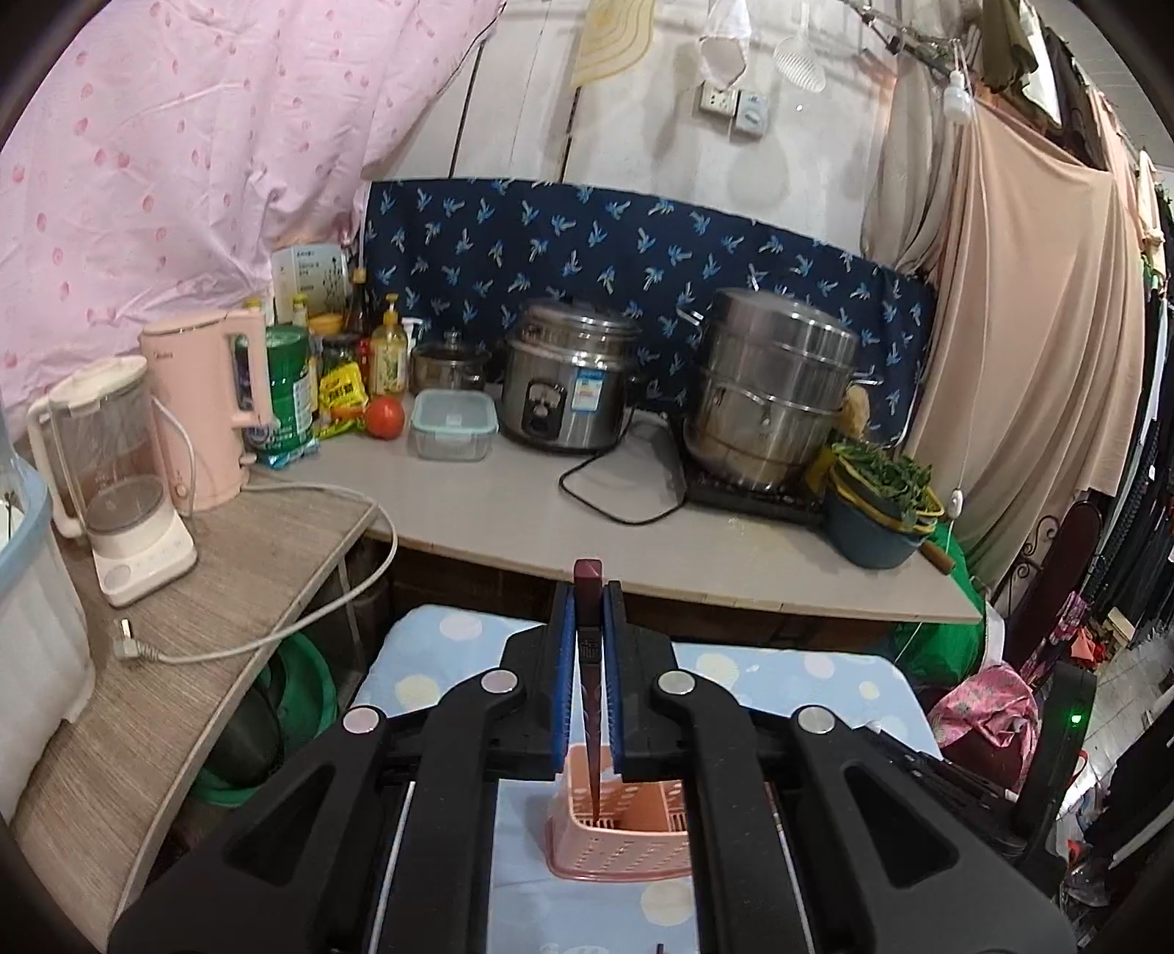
Please work out how wide the rice cooker is.
0.216 m
Tell which is farther away: the counter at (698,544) or the pink perforated utensil basket.
The counter
What's the spatial distance between the pink perforated utensil basket at (624,845) and the rice cooker at (569,382)?
0.668 m
